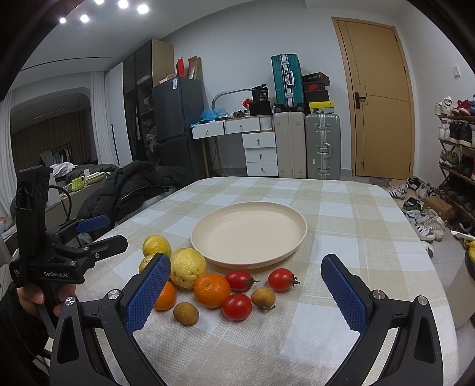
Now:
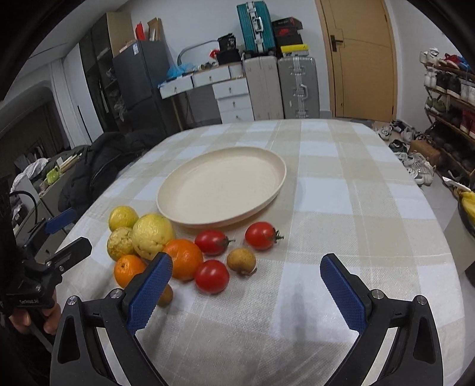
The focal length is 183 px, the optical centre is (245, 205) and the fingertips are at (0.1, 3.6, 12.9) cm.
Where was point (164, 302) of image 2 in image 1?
[188, 322]
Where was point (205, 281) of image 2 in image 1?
[231, 310]
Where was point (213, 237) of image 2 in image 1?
[241, 276]
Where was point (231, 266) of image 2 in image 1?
[254, 301]
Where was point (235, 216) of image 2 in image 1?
[261, 262]
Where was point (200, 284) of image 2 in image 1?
[226, 312]
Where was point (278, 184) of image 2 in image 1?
[298, 239]
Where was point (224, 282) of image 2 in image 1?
[247, 313]
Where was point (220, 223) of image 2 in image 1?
[247, 266]
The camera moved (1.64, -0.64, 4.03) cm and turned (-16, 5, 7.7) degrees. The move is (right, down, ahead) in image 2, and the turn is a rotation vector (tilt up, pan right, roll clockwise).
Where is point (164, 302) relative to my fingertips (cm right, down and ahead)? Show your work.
Match in image 1: (188, 322)
Lens distortion: too large to triangulate
Estimated depth ≈ 14.1 cm
Right of the camera ≈ -7.7 cm
Down from the camera ≈ 9.0 cm
From the fingertips = (right, down, depth) - fingertips = (-7.7, 9.0, 14.1) - (0.1, 3.6, 12.9) = (-7.8, 5.4, 1.2) cm
Between the fingers? no
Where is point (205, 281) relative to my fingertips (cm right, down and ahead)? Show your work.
Match in image 1: (231, 310)
Lens distortion: too large to triangulate
Estimated depth ≈ 13.5 cm
Right of the camera ≈ -3.2 cm
Down from the camera ≈ 6.1 cm
From the fingertips = (right, down, depth) - fingertips = (-3.2, 6.1, 13.5) - (0.1, 3.6, 12.9) = (-3.3, 2.5, 0.6) cm
Between the fingers? no
